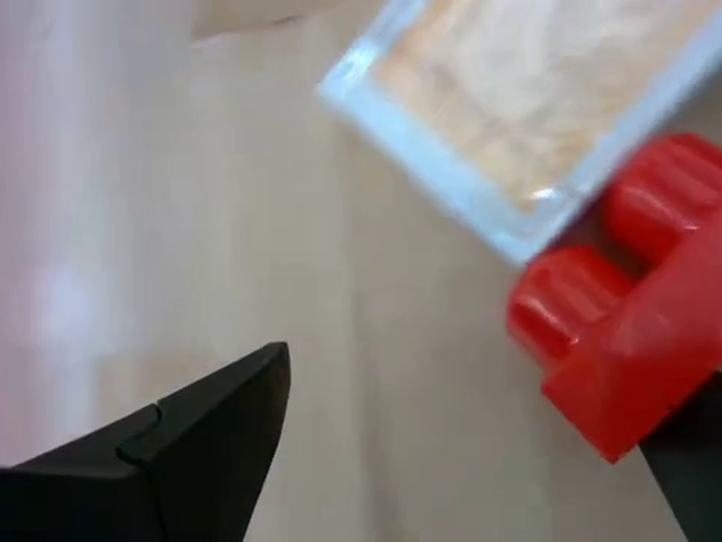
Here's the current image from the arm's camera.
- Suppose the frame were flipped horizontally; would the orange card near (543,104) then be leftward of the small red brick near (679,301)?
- no
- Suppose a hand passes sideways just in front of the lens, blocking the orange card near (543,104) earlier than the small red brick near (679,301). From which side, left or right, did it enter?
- left
